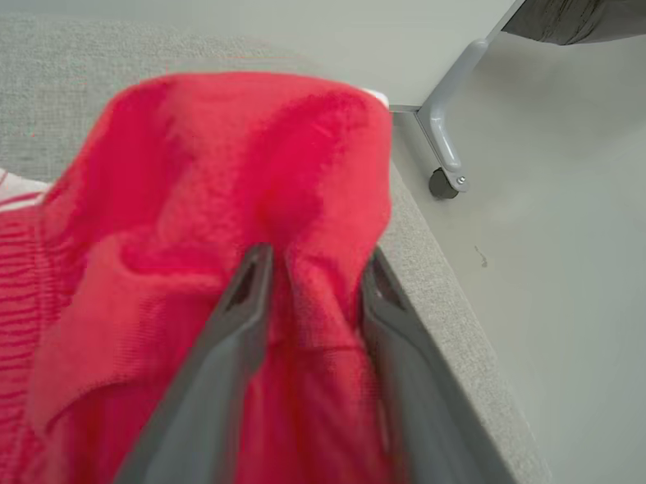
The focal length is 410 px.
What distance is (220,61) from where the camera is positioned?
244 mm

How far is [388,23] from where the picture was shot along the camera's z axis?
62.7 cm

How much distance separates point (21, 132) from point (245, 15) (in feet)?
1.473

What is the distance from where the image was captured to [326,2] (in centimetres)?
55.4

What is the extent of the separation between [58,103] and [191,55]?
0.285 ft

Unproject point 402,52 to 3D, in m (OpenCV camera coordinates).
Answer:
(0.139, -0.329, 0.695)

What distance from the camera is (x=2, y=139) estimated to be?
159mm

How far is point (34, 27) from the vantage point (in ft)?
0.654

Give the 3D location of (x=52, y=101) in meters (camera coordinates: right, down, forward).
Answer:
(-0.128, -0.066, 0.178)

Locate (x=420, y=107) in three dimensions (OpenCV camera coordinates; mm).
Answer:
(204, -281, 846)

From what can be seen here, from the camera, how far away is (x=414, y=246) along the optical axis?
0.239m

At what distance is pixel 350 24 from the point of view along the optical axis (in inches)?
23.72

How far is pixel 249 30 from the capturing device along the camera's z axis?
0.549 meters

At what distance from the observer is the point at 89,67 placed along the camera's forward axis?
0.198 metres
